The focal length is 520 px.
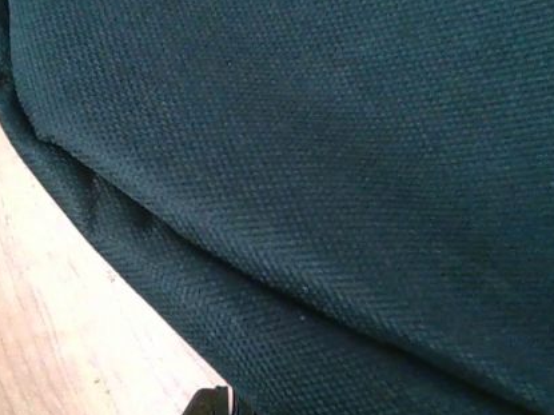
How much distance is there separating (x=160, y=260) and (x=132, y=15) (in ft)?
0.109

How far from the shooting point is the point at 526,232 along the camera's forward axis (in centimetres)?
7.0

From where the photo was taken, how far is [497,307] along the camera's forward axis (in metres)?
0.067

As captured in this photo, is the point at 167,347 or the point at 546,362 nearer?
the point at 546,362

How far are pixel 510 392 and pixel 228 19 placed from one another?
59 millimetres

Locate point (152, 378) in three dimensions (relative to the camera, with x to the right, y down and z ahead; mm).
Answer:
(-40, 55, 165)

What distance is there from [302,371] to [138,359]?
11.8 cm

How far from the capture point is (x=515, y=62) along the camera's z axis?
0.235 ft

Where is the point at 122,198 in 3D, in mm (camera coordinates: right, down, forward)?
(-21, -1, 69)

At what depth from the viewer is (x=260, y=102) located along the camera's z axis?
7.0 cm

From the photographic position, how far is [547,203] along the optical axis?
7.0cm

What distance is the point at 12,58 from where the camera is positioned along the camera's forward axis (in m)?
0.071

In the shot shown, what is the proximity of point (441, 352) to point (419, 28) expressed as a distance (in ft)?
0.139

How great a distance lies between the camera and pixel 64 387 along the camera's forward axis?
0.558 ft

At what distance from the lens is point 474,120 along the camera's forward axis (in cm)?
7.1

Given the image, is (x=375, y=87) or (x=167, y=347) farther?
(x=167, y=347)

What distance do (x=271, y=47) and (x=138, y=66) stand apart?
0.018m

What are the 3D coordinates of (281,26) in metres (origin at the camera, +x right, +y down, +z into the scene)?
(0.000, -0.025, 0.073)

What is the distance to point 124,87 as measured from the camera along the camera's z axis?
68mm
